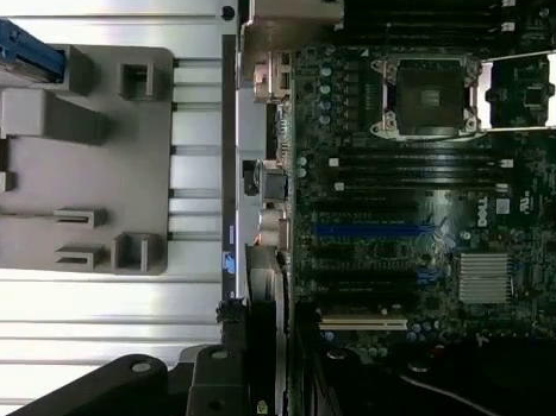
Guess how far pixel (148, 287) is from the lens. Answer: 43.1 cm.
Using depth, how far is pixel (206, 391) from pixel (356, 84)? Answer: 35.3 cm.
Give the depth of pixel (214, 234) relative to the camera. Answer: 43.0 cm.
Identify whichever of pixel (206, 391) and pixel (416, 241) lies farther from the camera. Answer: Pixel (416, 241).
